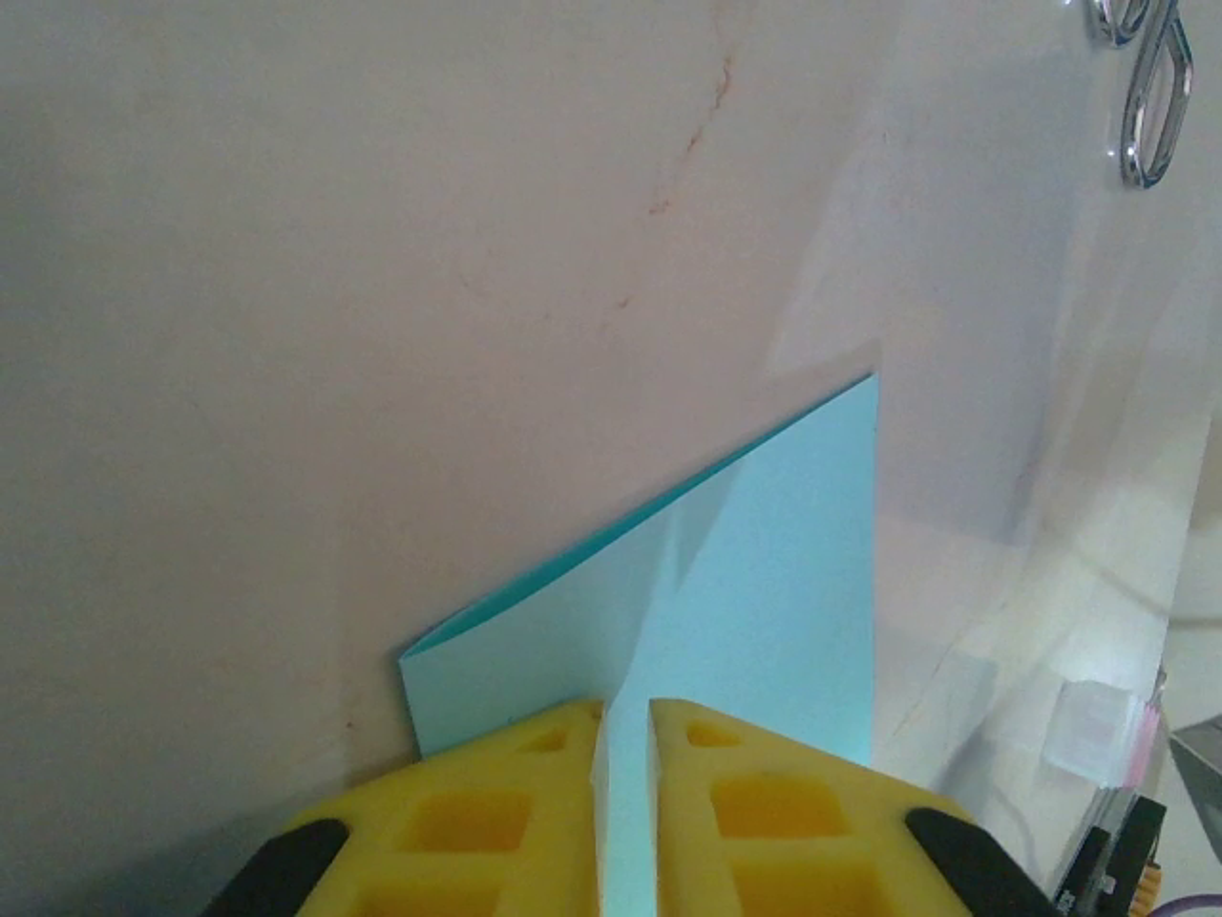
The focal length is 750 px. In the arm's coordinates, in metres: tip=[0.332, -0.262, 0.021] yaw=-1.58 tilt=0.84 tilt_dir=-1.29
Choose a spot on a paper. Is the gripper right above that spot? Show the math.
Paper: at (728, 597)
Spot straight below the gripper: (599, 723)
Gap right in the picture ≈ 0.027 m
Gap up in the picture ≈ 0.008 m
Picture right, in the arm's axes = (cos(yaw), sin(yaw)) = (cos(-1.58), sin(-1.58)) = (-0.009, -1.000)
Picture up, in the arm's axes = (-sin(yaw), cos(yaw)) = (1.000, -0.009)
Move = gap right × picture right + gap up × picture up = 0.027 × (-0.009, -1.000) + 0.008 × (1.000, -0.009) = (0.008, -0.027) m
Target = tip + move = (0.332, -0.262) + (0.008, -0.027) = (0.340, -0.289) m
Length of the move = √(0.008² + (-0.027)²) = 0.028 m
Lined up (within 0.02 m)? 0.028 ≥ 0.02, so no
